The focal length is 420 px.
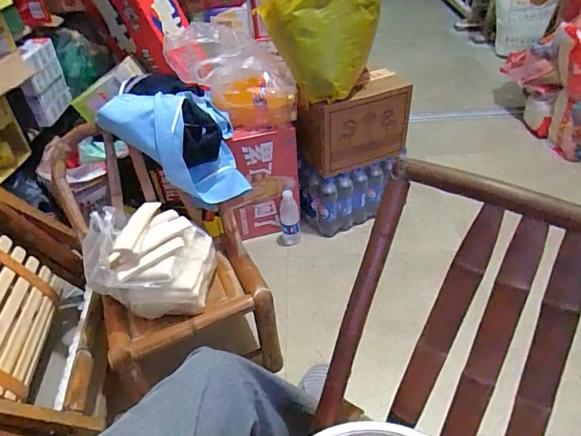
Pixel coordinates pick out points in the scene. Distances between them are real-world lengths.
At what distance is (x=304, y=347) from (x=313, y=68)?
766 mm

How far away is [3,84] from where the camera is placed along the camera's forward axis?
107.5 cm

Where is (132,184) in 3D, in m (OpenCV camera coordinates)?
(-0.553, -0.118, 1.469)

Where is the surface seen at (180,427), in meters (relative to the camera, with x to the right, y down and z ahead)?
(-0.122, 0.232, 0.465)

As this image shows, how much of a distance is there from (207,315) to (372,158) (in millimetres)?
730

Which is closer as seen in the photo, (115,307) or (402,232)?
(115,307)

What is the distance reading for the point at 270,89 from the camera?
1191mm

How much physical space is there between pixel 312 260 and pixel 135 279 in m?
0.650

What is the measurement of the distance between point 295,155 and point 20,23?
0.965 meters

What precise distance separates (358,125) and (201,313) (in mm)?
718

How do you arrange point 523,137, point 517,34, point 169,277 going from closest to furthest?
point 169,277, point 523,137, point 517,34

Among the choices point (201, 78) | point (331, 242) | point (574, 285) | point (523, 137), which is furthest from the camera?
point (523, 137)

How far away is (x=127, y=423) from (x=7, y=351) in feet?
2.379

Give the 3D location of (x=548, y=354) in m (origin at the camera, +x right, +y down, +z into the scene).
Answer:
(0.319, 0.168, 0.517)

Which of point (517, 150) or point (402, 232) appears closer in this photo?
point (402, 232)

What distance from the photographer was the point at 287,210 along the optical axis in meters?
1.392

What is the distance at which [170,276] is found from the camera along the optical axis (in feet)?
2.863

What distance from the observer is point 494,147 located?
1.800 meters

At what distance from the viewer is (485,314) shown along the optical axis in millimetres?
557

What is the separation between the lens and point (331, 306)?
1242mm

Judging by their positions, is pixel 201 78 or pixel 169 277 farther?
pixel 201 78

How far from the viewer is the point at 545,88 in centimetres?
175.2

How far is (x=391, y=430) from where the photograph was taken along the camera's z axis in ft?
2.025
